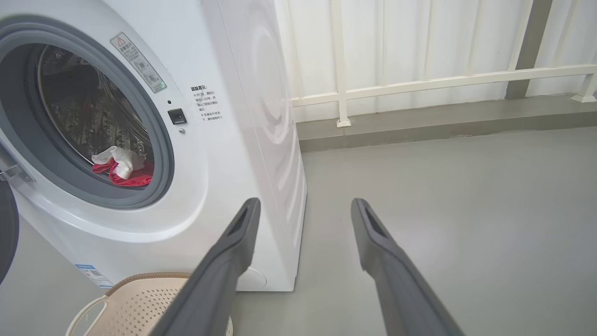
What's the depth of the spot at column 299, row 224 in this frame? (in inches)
It's roughly 27.0 in from the lens.
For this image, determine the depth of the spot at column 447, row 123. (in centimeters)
It's roughly 105.0 cm from the lens.
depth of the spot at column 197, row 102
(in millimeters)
303 mm, roughly.
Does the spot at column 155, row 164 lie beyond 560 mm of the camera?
No.
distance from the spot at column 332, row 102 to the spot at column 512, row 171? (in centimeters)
I get 85.4 cm.
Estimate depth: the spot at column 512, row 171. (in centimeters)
Approximately 79.8 cm.
